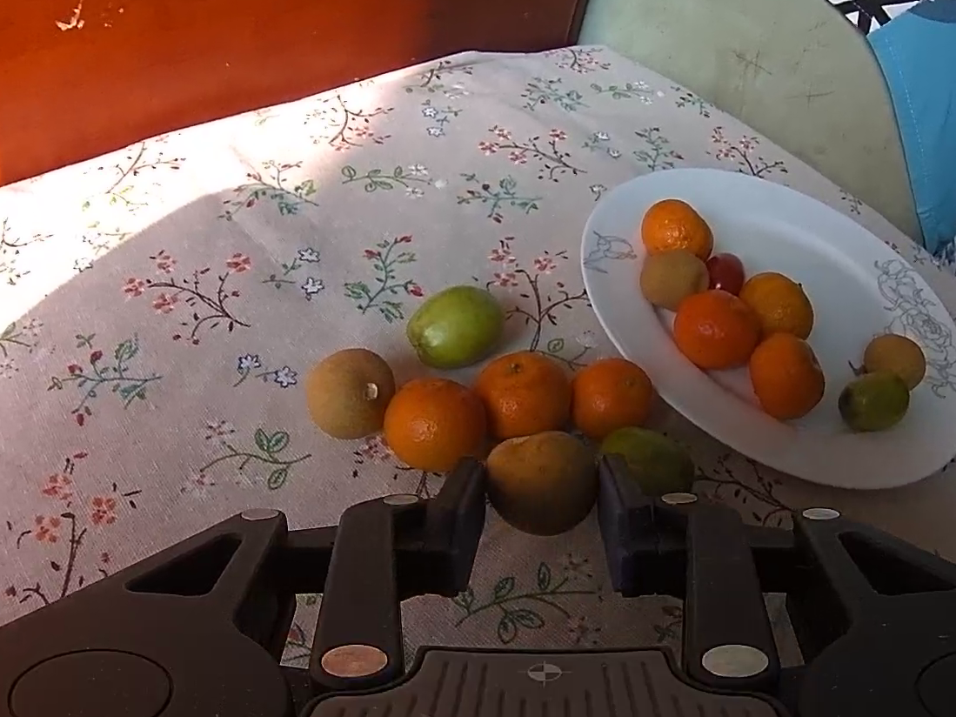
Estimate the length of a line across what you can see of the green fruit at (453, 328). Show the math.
True span ~ 3.4 cm
Edge pixels: (414, 348), (501, 305)
Apparent span = sqrt((501 - 414)**2 + (348 - 305)**2) = 97 px
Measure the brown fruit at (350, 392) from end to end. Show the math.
True span ~ 2.8 cm
Edge pixels: (350, 348), (350, 439)
Apparent span = 439 - 348 = 91 px
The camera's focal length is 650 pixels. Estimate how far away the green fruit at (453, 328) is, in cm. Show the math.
Depth = focal length * true span / apparent span = 650 * 3.4 / 97 = 22.8 cm
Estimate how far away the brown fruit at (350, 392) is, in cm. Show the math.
Depth = focal length * true span / apparent span = 650 * 2.8 / 91 = 20.0 cm
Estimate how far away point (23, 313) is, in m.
0.193
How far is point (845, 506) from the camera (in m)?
0.218
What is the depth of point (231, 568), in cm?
7.5
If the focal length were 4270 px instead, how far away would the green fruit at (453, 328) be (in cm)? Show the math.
Depth = focal length * true span / apparent span = 4270 * 3.4 / 97 = 149.7 cm
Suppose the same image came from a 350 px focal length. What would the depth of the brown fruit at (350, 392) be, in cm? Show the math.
Depth = focal length * true span / apparent span = 350 * 2.8 / 91 = 10.8 cm
